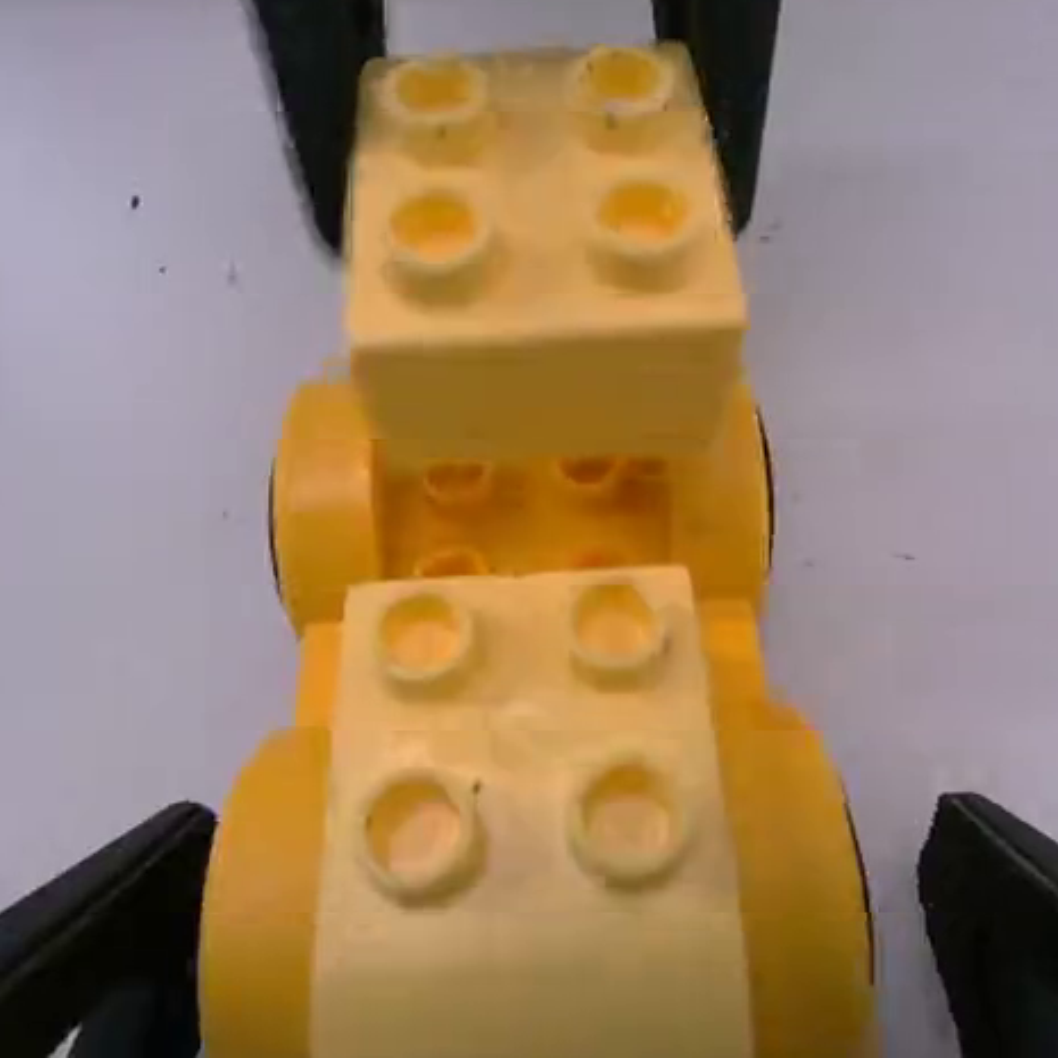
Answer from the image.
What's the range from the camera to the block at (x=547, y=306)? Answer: 7.1cm.
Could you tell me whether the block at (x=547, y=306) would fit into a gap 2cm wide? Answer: No.
